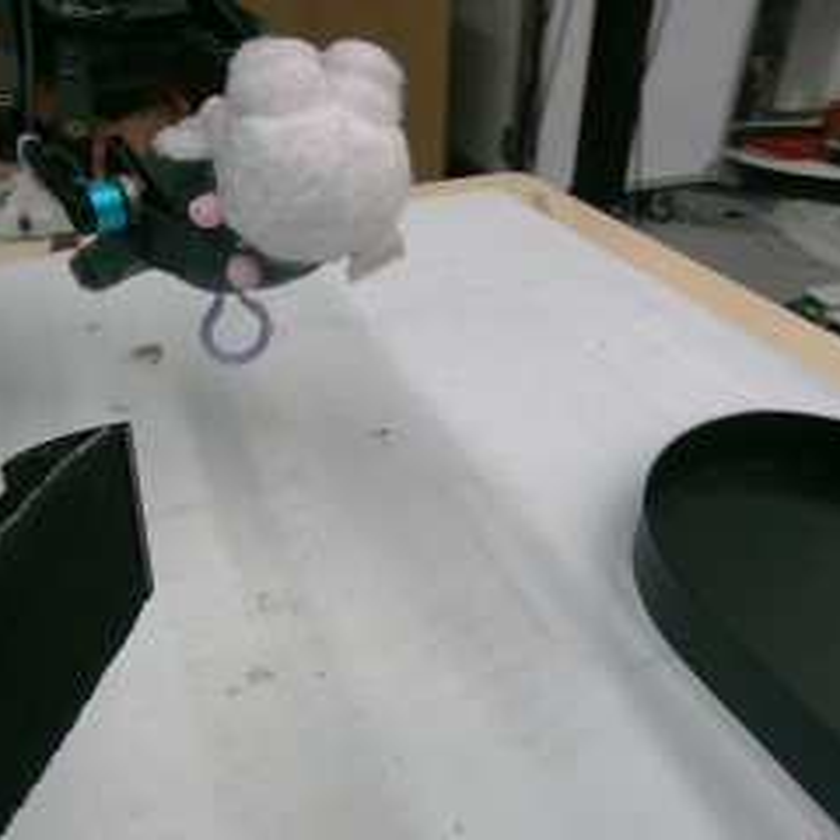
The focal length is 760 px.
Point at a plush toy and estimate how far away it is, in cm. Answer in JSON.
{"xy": [281, 169], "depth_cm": 17.7}
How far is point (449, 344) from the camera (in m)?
0.452
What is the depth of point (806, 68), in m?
2.838
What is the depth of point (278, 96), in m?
0.175
